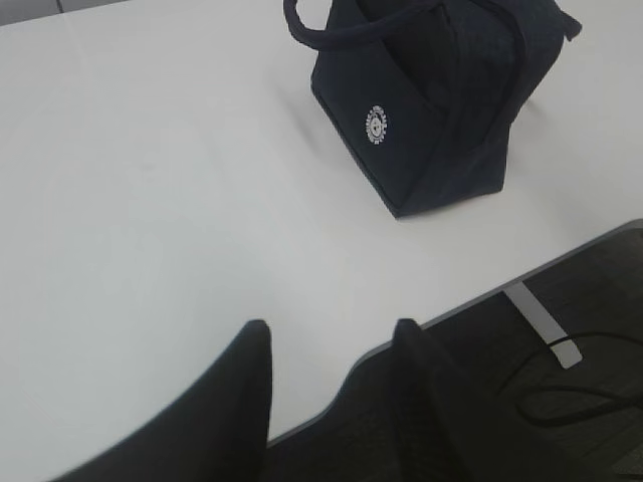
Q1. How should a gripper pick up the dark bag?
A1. Grip it by its fabric handle and lift slowly, since the soft sides can fold or sag.

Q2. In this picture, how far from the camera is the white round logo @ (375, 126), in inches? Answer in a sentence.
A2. It's roughly 18.3in from the lens.

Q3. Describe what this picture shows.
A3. A dark fabric bag with a handle and a round white logo sits on a white table, with dark gripper fingers at the bottom edge and a black cable over a dark floor beyond the table.

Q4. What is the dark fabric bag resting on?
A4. The bag is resting on a white tabletop.

